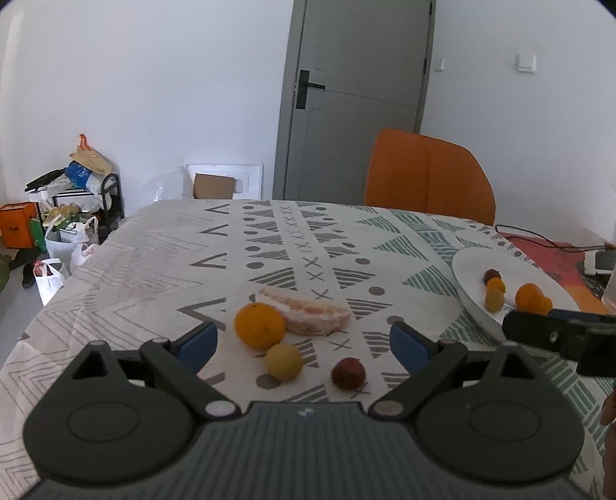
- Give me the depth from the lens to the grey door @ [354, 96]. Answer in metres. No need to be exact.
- 1.46m
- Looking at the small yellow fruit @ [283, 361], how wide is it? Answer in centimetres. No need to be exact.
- 3cm
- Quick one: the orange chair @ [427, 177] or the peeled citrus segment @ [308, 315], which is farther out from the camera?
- the orange chair
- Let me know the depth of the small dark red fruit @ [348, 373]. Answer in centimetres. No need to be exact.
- 18cm
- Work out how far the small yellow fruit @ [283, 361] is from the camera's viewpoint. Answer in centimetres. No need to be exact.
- 18cm
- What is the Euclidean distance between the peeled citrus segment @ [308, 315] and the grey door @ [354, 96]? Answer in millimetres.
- 1595mm
